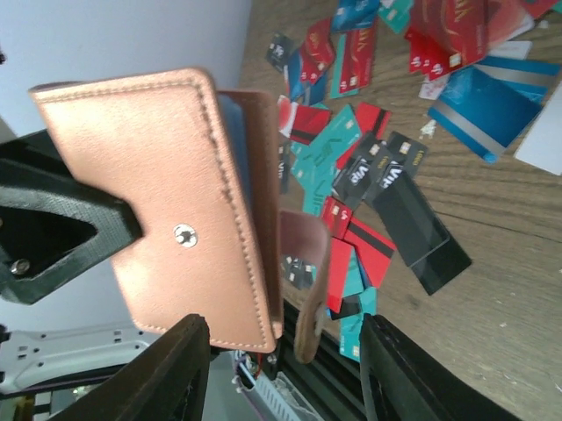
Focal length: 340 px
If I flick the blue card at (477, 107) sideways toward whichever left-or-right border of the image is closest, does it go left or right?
right

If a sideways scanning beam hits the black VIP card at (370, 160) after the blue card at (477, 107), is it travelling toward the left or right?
left

